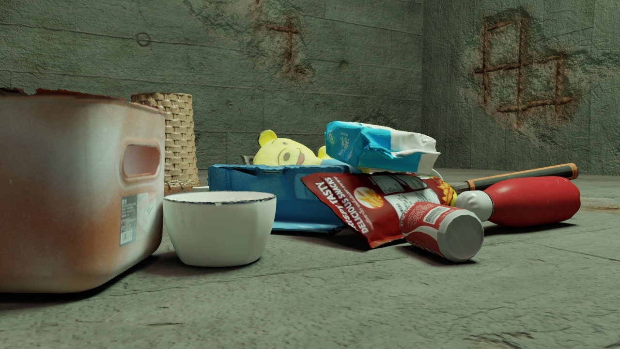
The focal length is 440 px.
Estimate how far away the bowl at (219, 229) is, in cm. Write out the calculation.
Opposite edges: (163, 219), (274, 219)
True size across the view: about 11.4 cm
Size in the image = 274 - 163 = 111 px
Depth = focal length * true size / size in the image = 440 * 11.4 / 111 = 45.2 cm
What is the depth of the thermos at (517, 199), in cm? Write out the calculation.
Opposite edges: (454, 205), (580, 195)
True size across the view: about 18.5 cm
Size in the image = sqrt((580 - 454)^2 + (205 - 195)^2) = 126 px
Depth = focal length * true size / size in the image = 440 * 18.5 / 126 = 64.6 cm
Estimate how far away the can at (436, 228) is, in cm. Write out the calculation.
Opposite edges: (402, 213), (481, 246)
True size across the view: about 9.3 cm
Size in the image = sqrt((481 - 402)^2 + (246 - 213)^2) = 86 px
Depth = focal length * true size / size in the image = 440 * 9.3 / 86 = 47.6 cm
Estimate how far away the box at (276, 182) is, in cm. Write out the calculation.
Opposite edges: (207, 169), (349, 171)
True size across the view: about 20.7 cm
Size in the image = sqrt((349 - 207)^2 + (171 - 169)^2) = 142 px
Depth = focal length * true size / size in the image = 440 * 20.7 / 142 = 64.1 cm
